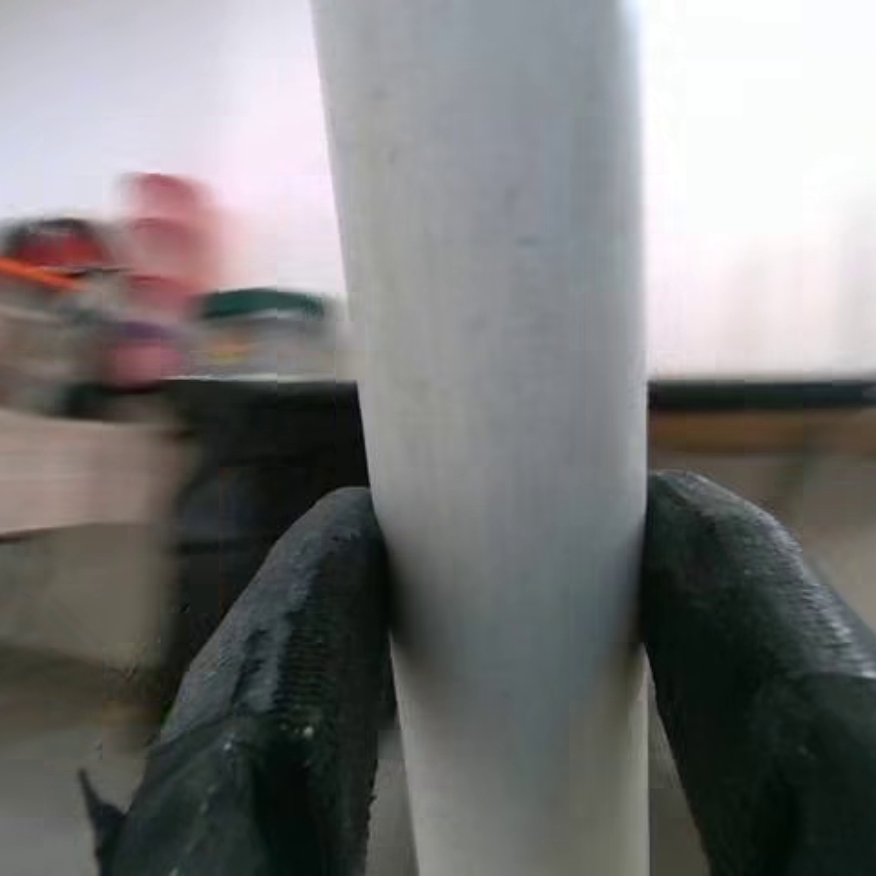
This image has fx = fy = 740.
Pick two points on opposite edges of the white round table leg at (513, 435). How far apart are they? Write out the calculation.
Physical span: about 3.2 cm
Endpoints: (368, 443), (645, 429)
Span in pixels = sqrt((645 - 368)^2 + (443 - 429)^2) = 277 px
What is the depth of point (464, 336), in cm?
7.5
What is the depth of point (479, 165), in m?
0.071
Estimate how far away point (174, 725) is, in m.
0.062
